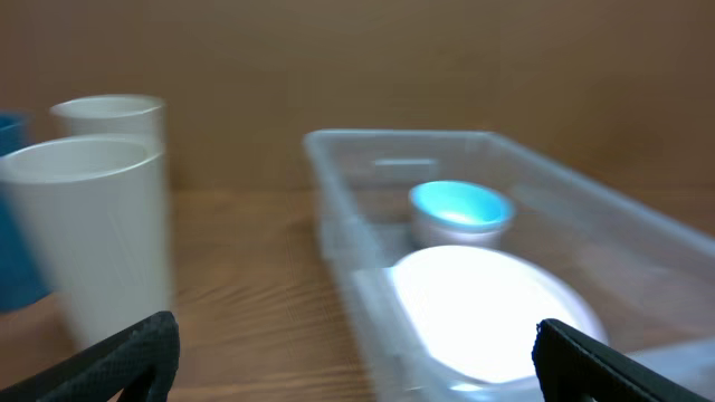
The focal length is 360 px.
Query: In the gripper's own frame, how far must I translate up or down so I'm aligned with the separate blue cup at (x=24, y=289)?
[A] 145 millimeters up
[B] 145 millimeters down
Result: [B] 145 millimeters down
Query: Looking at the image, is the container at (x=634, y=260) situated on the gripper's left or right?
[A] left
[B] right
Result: [B] right
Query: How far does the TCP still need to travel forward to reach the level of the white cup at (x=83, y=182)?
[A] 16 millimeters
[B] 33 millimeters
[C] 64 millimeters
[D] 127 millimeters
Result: [D] 127 millimeters
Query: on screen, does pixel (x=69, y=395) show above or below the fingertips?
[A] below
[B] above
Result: [A] below
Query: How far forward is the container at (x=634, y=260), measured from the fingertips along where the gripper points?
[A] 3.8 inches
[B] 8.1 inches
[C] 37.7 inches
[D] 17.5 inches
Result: [B] 8.1 inches
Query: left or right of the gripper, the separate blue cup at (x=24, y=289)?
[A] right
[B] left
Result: [B] left
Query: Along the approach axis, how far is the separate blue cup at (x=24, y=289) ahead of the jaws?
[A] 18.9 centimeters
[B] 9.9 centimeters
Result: [A] 18.9 centimeters
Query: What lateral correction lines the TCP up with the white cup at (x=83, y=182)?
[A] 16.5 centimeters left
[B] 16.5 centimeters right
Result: [A] 16.5 centimeters left
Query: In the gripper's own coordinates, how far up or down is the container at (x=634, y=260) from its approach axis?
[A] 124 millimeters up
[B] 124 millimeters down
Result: [B] 124 millimeters down
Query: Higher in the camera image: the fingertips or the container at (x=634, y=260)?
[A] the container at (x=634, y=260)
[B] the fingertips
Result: [A] the container at (x=634, y=260)
